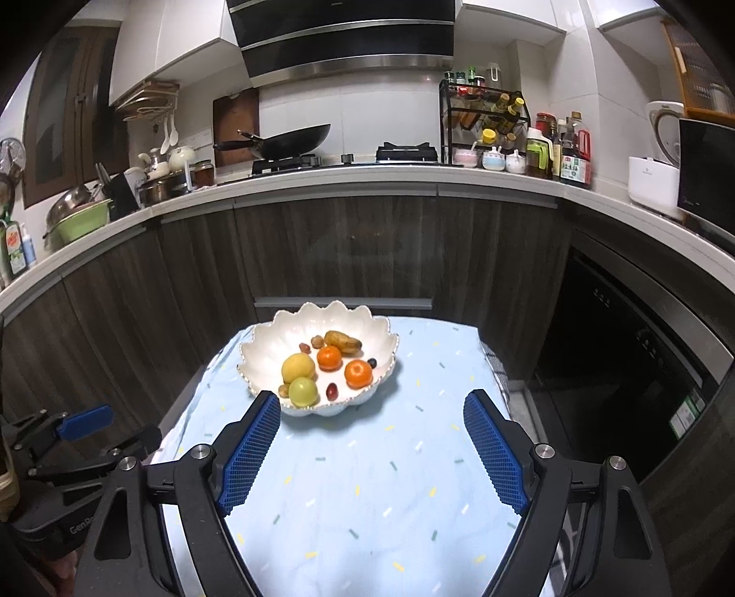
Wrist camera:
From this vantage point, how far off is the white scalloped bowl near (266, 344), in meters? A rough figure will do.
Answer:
About 0.53 m.
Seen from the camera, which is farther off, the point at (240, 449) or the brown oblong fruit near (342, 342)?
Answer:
The brown oblong fruit near (342, 342) is farther.
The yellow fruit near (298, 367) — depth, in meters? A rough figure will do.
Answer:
I'd say 0.45 m.
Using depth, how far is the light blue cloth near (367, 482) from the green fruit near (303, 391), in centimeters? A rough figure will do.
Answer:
My estimate is 17 cm.
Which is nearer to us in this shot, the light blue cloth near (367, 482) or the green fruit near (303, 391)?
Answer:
The light blue cloth, by the look of it.
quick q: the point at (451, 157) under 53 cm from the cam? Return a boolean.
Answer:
false
